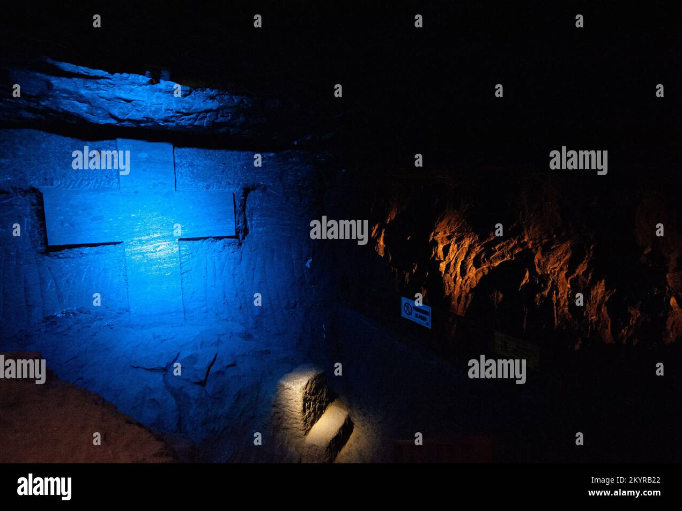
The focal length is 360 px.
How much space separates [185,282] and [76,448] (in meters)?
2.84

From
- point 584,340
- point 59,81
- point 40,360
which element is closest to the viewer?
point 584,340

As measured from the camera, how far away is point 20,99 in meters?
3.77

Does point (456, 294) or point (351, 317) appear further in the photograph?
point (351, 317)

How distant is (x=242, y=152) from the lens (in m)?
5.07

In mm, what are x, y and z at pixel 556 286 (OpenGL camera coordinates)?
(1466, -209, -2436)

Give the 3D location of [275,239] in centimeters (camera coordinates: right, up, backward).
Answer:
(-97, 24, -530)

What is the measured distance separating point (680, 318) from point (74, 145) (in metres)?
5.71

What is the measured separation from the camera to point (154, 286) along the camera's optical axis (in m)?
4.65

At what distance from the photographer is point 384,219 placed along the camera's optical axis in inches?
160

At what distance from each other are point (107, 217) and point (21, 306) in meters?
1.35

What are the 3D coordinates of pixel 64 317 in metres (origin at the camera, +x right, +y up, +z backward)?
(-3.30, -0.75, -4.25)

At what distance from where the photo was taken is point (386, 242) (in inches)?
159

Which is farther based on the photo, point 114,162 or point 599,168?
point 114,162

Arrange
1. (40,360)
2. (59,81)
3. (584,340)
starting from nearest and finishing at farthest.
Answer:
(584,340) → (40,360) → (59,81)

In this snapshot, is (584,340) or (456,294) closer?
(584,340)

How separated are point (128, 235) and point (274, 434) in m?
2.99

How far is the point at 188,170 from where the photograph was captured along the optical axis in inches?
187

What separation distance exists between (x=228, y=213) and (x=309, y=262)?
1391 mm

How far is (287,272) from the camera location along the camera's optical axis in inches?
212

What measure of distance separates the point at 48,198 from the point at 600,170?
211 inches

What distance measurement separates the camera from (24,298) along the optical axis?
4.07m

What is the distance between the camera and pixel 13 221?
3.98 metres
